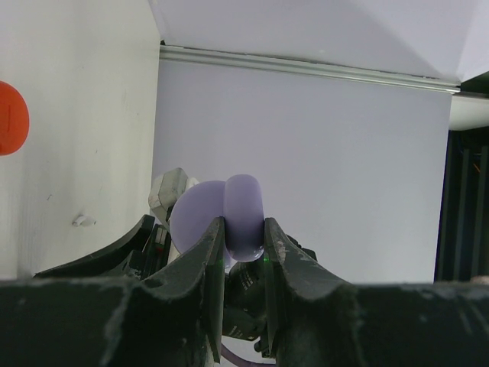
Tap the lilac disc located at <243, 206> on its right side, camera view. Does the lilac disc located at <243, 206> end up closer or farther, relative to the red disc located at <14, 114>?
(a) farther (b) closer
(b)
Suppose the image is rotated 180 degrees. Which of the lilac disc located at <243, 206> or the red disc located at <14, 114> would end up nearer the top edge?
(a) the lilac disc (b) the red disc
(a)
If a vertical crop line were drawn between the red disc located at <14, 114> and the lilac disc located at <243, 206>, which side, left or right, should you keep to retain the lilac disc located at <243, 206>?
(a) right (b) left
(a)
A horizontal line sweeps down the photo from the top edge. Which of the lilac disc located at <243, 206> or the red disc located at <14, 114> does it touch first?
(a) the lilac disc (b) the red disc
(b)
